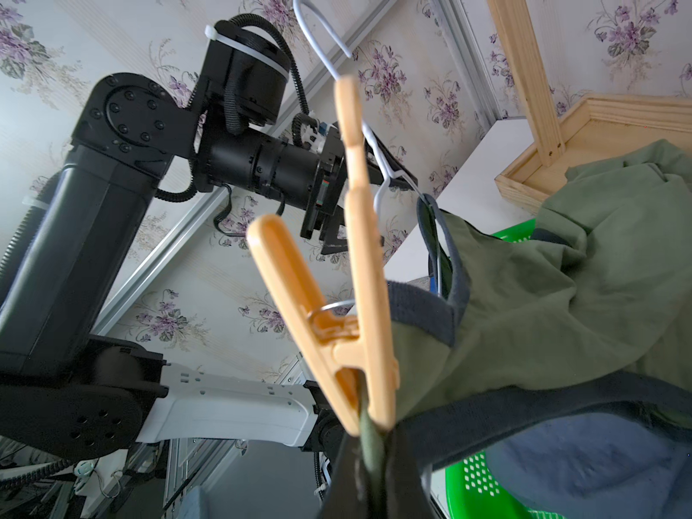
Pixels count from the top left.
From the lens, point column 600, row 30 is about 479 mm away.
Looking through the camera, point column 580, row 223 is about 325 mm away.
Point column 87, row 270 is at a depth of 258 mm.
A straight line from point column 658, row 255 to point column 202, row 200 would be 653 mm long.
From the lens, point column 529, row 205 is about 513 mm away.
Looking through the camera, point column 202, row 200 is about 574 mm away.
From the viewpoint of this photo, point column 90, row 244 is 254 mm away.
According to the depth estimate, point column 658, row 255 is 238 mm from the camera.
